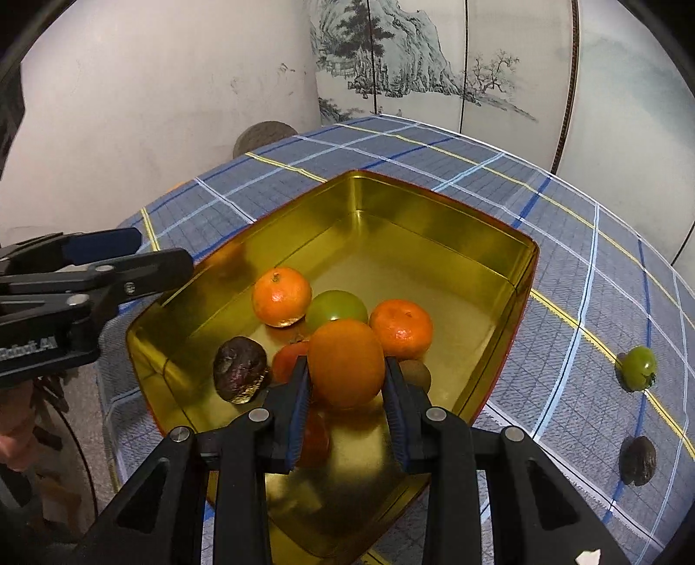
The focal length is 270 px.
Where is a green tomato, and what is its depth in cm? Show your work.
Position in the image: (331, 304)
Edges: (305, 314), (363, 304)
Apparent size = sqrt((363 - 305)**2 + (314 - 304)**2) = 59 px
Real size ~ 3.4 cm
Distance from the camera = focal length * real size / apparent size = 270 * 3.4 / 59 = 15.6 cm
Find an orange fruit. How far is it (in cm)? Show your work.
Position in the image: (281, 299)
Edges: (259, 318), (302, 276)
Apparent size = sqrt((302 - 259)**2 + (318 - 276)**2) = 60 px
Real size ~ 3.9 cm
Distance from the camera = focal length * real size / apparent size = 270 * 3.9 / 60 = 17.6 cm
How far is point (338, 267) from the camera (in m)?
0.21
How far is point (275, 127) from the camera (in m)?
1.35
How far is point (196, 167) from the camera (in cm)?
125.6
